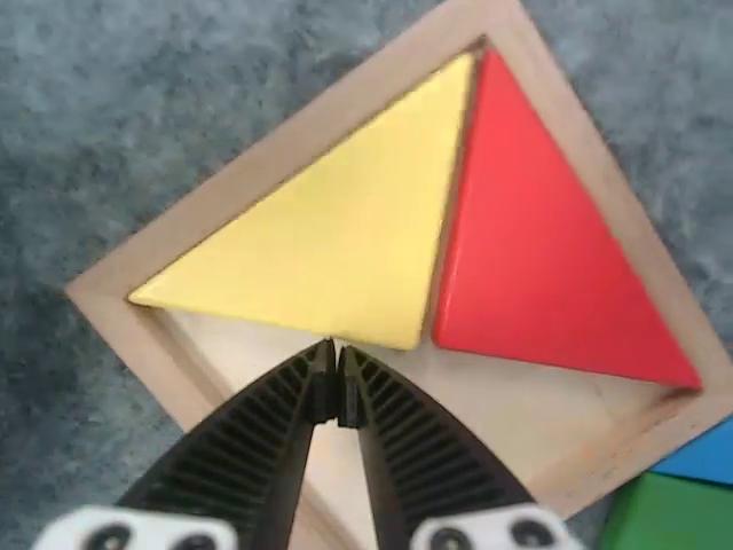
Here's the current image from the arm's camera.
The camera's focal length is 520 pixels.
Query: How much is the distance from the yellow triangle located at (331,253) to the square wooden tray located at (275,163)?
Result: 2.6 cm or so.
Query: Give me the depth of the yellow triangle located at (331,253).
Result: I'd say 12.9 cm.
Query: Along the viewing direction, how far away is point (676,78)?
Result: It's roughly 12.6 cm from the lens.
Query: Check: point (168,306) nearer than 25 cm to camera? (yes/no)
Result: Yes.
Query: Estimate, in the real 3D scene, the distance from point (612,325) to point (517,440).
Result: Close to 4.0 cm.
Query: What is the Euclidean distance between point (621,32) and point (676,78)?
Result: Estimated: 1.8 cm.
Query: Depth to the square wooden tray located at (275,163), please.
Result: Depth: 12.4 cm.
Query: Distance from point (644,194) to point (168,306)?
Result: Close to 12.2 cm.
